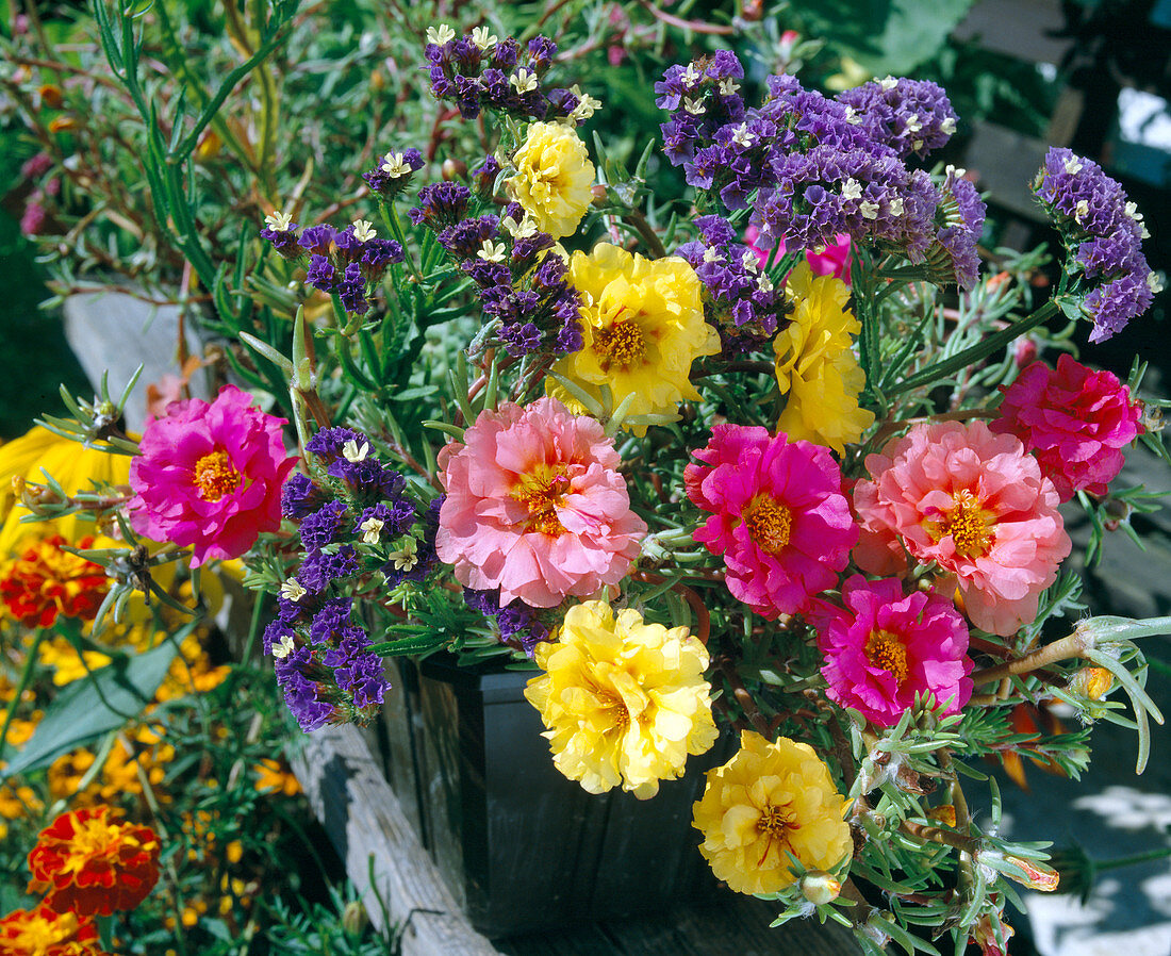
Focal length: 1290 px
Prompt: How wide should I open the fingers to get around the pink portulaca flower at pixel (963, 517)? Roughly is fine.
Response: approx. 6cm

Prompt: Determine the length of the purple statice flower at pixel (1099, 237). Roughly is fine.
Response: approx. 5cm

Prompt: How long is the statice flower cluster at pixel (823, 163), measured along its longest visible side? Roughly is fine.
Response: approx. 10cm

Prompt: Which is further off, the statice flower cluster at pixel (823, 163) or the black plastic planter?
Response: the black plastic planter

